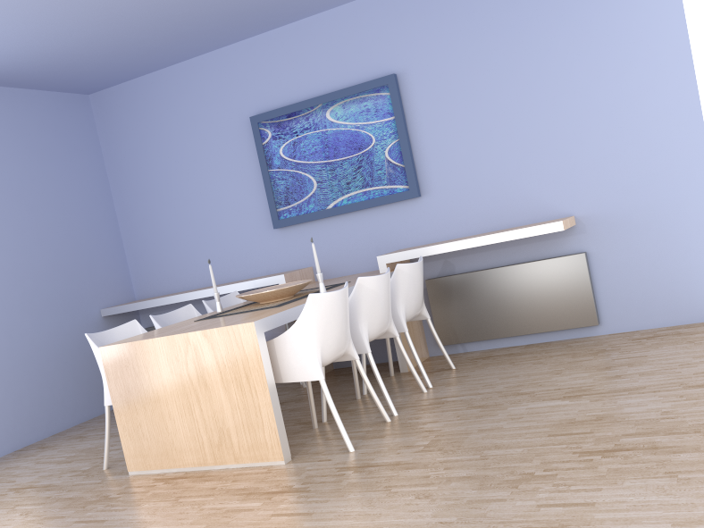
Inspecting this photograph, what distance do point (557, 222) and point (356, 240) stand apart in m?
1.67

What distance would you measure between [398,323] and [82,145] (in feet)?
11.5

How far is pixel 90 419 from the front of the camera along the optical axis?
634 centimetres

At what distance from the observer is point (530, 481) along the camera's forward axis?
9.63 feet

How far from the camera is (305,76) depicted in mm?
6117

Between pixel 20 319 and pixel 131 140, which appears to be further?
pixel 131 140

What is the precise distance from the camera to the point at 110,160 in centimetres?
701

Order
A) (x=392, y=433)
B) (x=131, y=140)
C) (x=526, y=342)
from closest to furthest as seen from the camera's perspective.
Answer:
(x=392, y=433) → (x=526, y=342) → (x=131, y=140)

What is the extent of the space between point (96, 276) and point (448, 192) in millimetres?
3079

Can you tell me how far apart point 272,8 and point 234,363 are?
288 centimetres

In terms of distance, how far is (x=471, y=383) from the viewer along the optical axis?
4.77 m

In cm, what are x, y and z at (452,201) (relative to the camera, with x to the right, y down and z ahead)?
(73, -45, 576)

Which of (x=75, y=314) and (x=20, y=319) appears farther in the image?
(x=75, y=314)

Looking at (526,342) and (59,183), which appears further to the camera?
(59,183)

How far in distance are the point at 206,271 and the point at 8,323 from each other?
163 cm

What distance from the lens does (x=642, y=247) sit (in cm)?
526

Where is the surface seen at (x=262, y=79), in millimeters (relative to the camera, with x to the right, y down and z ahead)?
(-707, -1446, 6277)

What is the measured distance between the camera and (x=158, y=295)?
22.9ft

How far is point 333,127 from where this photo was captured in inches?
236

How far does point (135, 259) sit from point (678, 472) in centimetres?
533

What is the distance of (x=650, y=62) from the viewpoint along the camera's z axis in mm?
5105

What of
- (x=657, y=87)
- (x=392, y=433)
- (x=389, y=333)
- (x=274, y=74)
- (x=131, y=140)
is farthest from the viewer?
(x=131, y=140)

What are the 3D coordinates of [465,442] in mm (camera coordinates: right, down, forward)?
(519, 814, 3589)
